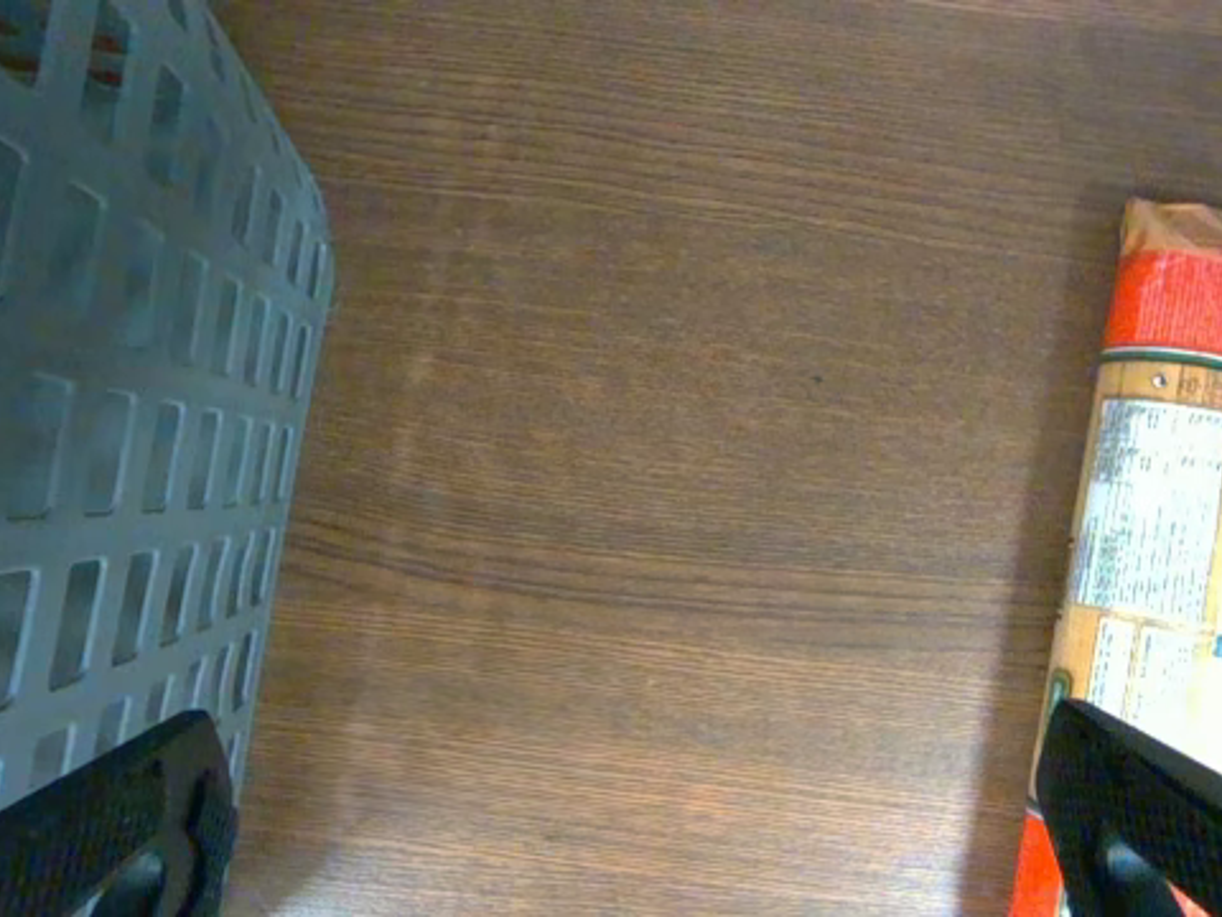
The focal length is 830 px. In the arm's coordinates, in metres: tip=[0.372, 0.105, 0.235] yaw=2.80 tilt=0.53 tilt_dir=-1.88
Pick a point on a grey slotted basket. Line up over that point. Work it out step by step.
Grey slotted basket: pixel (80, 250)
Spot straight below the gripper: (645, 586)
Error right in the image ≈ -0.123 m
Error up in the image ≈ 0.083 m
Image right, in the arm's axes = (cos(yaw), sin(yaw)) = (cos(2.80), sin(2.80)) = (-0.942, 0.335)
Image up, in the arm's axes = (-sin(yaw), cos(yaw)) = (-0.335, -0.942)
Move = error right × image right + error up × image up = -0.123 × (-0.942, 0.335) + 0.083 × (-0.335, -0.942) = (0.088, -0.119) m
New position = tip + move = (0.372, 0.105) + (0.088, -0.119) = (0.460, -0.014) m
Length of the move = √(0.088² + (-0.119)²) = 0.148 m
Lined up before the move (within 0.02 m)? 0.148 ≥ 0.02, so no
